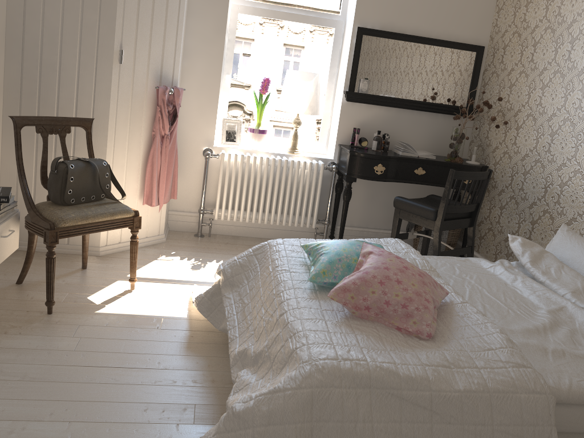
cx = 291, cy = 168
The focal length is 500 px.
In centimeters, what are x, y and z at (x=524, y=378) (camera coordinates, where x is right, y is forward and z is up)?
(65, 140, -58)

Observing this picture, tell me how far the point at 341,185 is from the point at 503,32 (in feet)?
5.57

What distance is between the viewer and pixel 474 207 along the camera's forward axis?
10.9 ft

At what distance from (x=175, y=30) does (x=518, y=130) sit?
8.05 ft

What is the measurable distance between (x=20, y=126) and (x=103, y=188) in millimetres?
519

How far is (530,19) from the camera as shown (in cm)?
352

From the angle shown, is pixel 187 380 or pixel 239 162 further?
pixel 239 162

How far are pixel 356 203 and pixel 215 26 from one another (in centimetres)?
177

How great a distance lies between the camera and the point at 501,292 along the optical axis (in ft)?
7.05

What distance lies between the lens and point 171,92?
3.36m

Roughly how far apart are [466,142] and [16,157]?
10.7ft

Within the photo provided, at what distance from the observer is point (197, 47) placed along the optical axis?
371 cm

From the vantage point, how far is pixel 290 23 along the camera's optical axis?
4027mm

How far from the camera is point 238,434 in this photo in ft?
4.13

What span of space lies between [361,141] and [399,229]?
0.82 metres

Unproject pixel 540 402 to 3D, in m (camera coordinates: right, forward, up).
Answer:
(0.67, 1.35, -0.63)

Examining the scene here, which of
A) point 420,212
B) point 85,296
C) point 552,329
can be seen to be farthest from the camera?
point 420,212

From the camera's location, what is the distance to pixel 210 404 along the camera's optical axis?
6.30 feet

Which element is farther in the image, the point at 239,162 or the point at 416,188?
the point at 416,188

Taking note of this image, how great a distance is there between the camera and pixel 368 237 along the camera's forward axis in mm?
4167

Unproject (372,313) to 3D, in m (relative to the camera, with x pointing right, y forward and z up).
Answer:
(0.26, 1.66, -0.48)

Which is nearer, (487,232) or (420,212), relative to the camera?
(420,212)

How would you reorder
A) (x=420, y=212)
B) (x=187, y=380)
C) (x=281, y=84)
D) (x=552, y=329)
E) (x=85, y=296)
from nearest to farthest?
(x=552, y=329), (x=187, y=380), (x=85, y=296), (x=420, y=212), (x=281, y=84)
